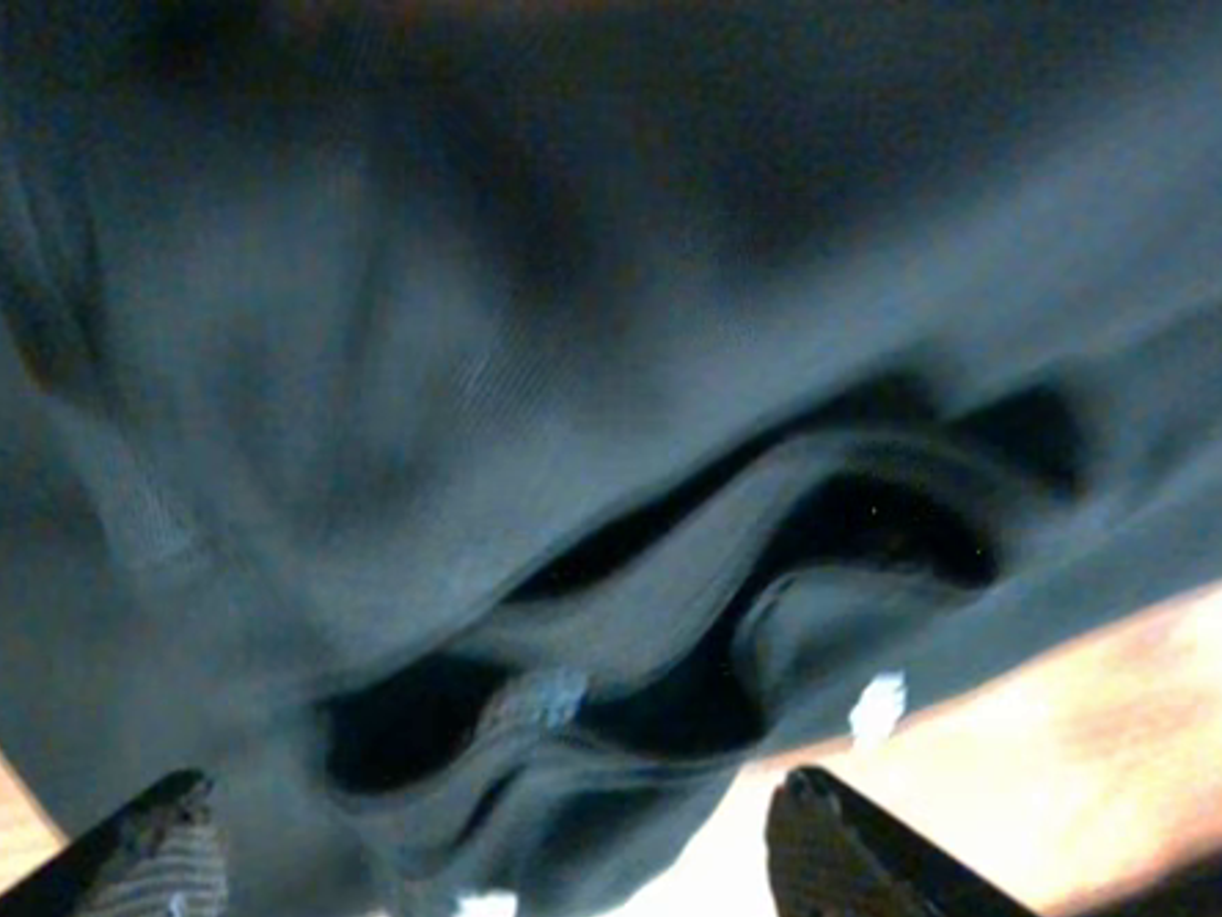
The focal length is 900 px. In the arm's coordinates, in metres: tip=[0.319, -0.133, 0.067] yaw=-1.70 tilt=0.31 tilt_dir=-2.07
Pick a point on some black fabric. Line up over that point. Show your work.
Black fabric: pixel (527, 384)
Where the gripper would land: (412, 583)
Error right in the image: about 0.014 m
Error up in the image: about 0.033 m
Image right, in the arm's axes = (cos(yaw), sin(yaw)) = (cos(-1.70), sin(-1.70)) = (-0.129, -0.992)
Image up, in the arm's axes = (-sin(yaw), cos(yaw)) = (0.992, -0.129)
Move = error right * image right + error up * image up = 0.014 * (-0.129, -0.992) + 0.033 * (0.992, -0.129) = (0.031, -0.018) m
New position = tip + move = (0.319, -0.133) + (0.031, -0.018) = (0.350, -0.151) m
Length of the move = sqrt(0.031^2 + (-0.018)^2) = 0.036 m
Lined up before moving (within 0.02 m)? 0.036 >= 0.02, so no
